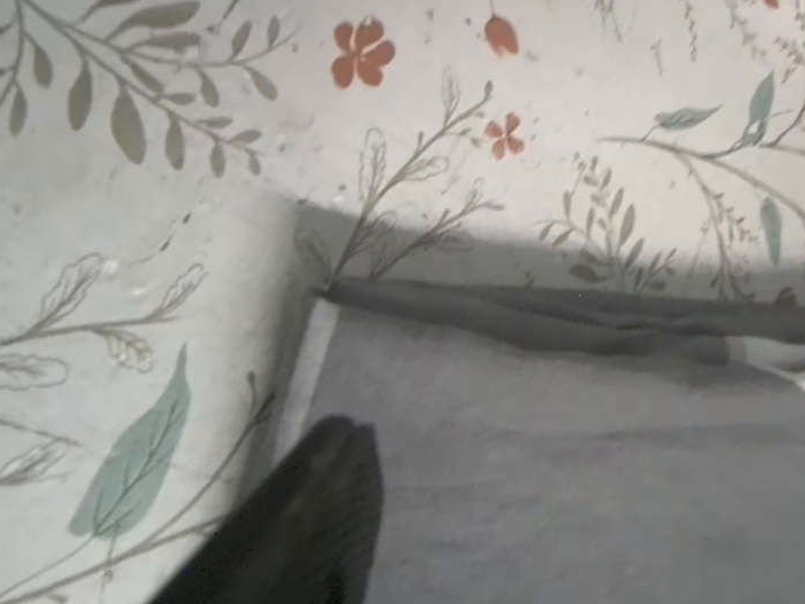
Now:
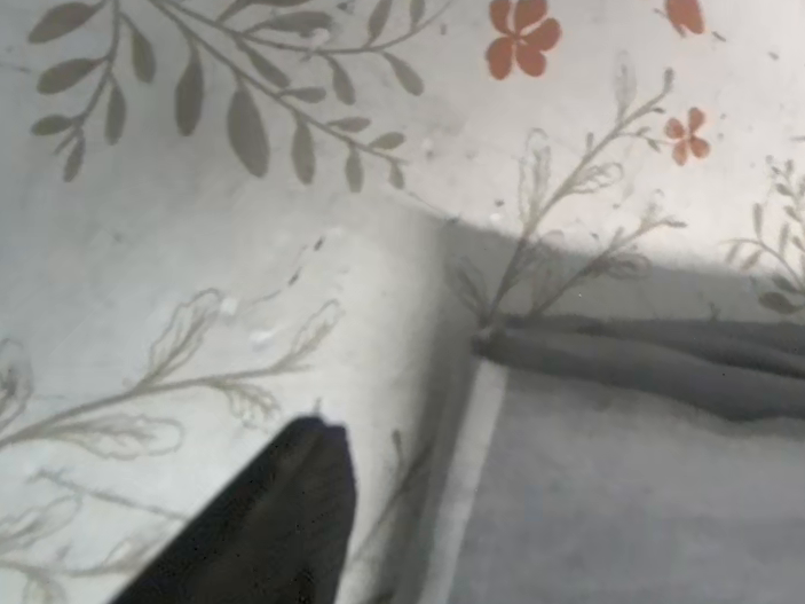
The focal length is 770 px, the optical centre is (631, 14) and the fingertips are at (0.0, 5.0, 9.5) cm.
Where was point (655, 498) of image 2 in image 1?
[464, 413]
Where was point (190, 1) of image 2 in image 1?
[83, 24]
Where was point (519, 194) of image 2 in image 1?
[359, 180]
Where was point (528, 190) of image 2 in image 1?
[367, 178]
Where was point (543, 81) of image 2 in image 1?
[380, 90]
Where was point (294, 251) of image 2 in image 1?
[166, 223]
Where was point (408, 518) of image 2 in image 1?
[259, 442]
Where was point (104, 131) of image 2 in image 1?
[8, 125]
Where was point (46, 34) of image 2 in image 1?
out of view
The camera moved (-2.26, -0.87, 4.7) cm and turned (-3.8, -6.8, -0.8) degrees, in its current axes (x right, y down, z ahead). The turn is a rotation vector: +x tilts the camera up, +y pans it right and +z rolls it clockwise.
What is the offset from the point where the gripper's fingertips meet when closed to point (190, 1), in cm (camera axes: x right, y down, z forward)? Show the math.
Same point in image 1: (83, 24)
Lens distortion: small
With the camera's turn undone = (83, 24) rotated by (3.8, 6.8, 0.8) degrees = (210, -33)
Shift in y = -33 - 1 = -34 px
Pixels from centre = -33 - 14 = -47 px
Depth = (focal length * move down - pixels from centre * move ahead) / shift = (770 * (-0.87) - (-47) * 4.7) / (-34) = (-669.9 - (-220.9)) / (-34) = -449 / (-34) = 13.2 cm
Right of the camera = (x - centre x) * depth / focal length = (190 - 631) * 13.2 / 770 = -7.6 cm
Down from the camera = (y - centre y) * depth / focal length = (1 - 14) * 13.2 / 770 = -0.2 cm
From the fingertips = (right, down, depth) - fingertips = (-7.6, -0.2, 13.2) - (0.0, 5.0, 9.5) = (-7.6, -5.2, 3.7) cm
Between the fingers? no
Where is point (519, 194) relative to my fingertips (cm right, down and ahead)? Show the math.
Same point in image 1: (359, 180)
Lens distortion: small
With the camera's turn undone = (359, 180) rotated by (3.8, 6.8, 0.8) degrees = (459, 120)
Shift in y = 120 - 194 = -74 px
Pixels from centre = 120 - 14 = 106 px
Depth = (focal length * move down - pixels from centre * move ahead) / shift = (770 * (-0.87) - 106 * 4.7) / (-74) = (-669.9 - 498.2) / (-74) = -1168.1 / (-74) = 15.8 cm
Right of the camera: about -2.3 cm
Down from the camera: about 3.4 cm
From the fingertips = (right, down, depth) - fingertips = (-2.3, 3.4, 15.8) - (0.0, 5.0, 9.5) = (-2.3, -1.6, 6.3) cm
Between the fingers? no
